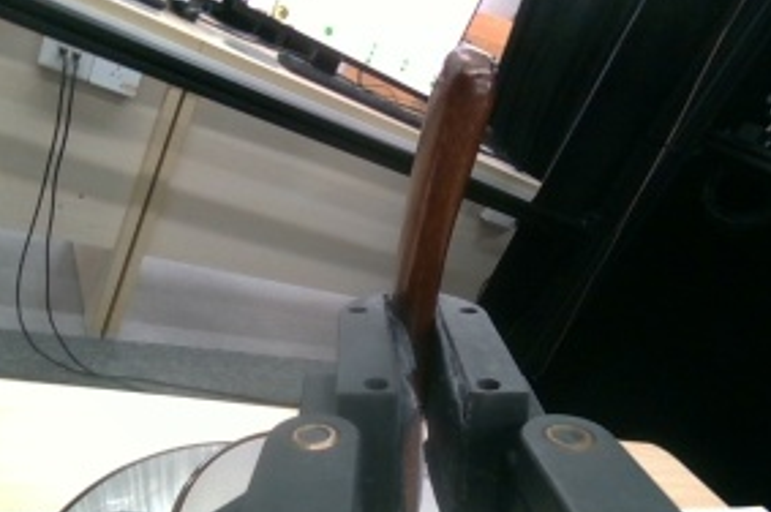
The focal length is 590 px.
the handle at column 439, row 186 longest dimension	4.1 cm.
the handle at column 439, row 186 depth (from camera)	8.5 cm.
